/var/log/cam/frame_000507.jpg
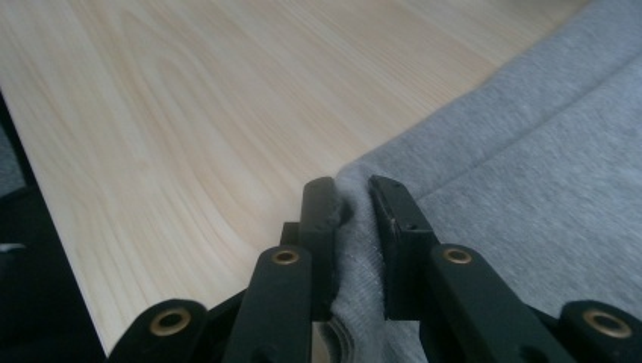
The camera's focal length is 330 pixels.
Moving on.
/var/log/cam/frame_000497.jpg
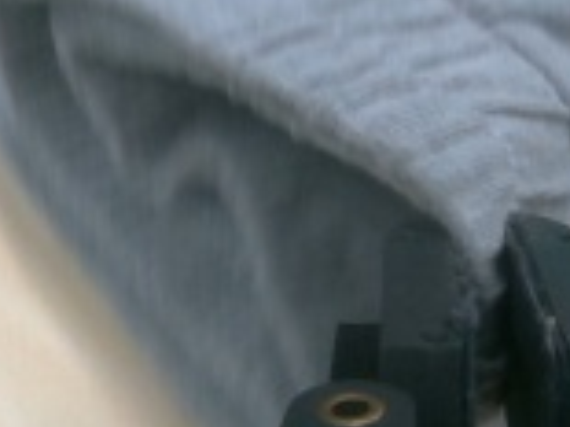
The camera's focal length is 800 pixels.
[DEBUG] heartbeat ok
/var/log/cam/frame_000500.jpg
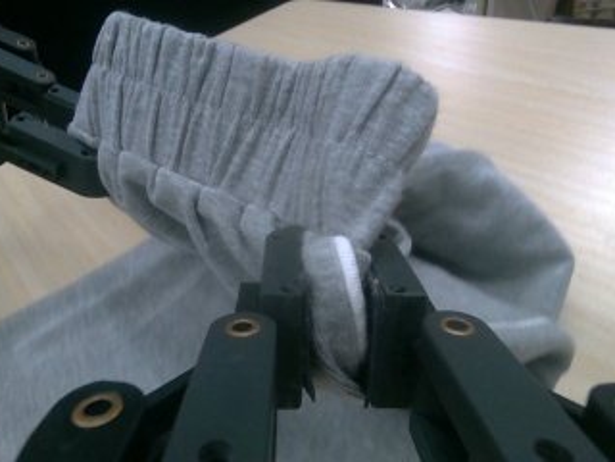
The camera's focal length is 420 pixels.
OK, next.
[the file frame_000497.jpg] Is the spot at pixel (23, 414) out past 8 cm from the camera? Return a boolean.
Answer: True
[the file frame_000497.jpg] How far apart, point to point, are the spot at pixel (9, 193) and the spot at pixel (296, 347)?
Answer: 7.7 cm.
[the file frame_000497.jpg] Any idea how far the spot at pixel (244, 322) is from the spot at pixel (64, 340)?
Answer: 3.8 cm.
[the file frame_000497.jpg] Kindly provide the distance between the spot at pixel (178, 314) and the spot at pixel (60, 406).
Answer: 2.9 cm.
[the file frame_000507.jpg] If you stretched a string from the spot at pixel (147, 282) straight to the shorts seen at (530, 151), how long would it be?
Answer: 13.4 cm.
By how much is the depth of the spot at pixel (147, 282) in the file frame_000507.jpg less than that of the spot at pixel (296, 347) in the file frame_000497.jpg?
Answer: 5.6 cm.
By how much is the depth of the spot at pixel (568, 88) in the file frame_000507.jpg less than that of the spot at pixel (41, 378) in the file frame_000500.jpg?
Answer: 8.0 cm.
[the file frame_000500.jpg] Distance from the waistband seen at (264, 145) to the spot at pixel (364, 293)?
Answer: 5.7 cm.
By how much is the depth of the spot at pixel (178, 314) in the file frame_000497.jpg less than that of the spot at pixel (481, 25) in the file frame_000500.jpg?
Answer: 25.4 cm.
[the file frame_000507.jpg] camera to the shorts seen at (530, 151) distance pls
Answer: 10.9 cm.
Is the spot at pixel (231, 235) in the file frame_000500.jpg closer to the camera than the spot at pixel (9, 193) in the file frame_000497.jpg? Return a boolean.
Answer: True
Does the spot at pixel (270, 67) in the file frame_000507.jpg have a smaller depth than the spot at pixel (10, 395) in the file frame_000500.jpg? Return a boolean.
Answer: True
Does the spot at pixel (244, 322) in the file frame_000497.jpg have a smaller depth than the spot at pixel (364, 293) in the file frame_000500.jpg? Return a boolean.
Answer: False
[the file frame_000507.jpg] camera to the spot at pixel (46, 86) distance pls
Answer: 15.4 cm.
